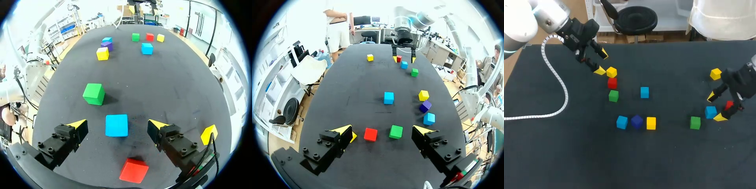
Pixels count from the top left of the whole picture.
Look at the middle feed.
<question>Any idea how far point 321,151 is from the red cube at pixel 370,134? A rough figure will do.</question>
<answer>about 16 cm</answer>
<question>Measured from the camera, is point 355,101 farther than the red cube at pixel 370,134?</question>
<answer>yes</answer>
<question>Who's closer to the camera, point 351,40 or point 384,58?</question>
<answer>point 384,58</answer>
<question>Find how much deeper point 319,119 is than point 321,151 in this image. A rough figure will do.</question>
<answer>about 18 cm</answer>
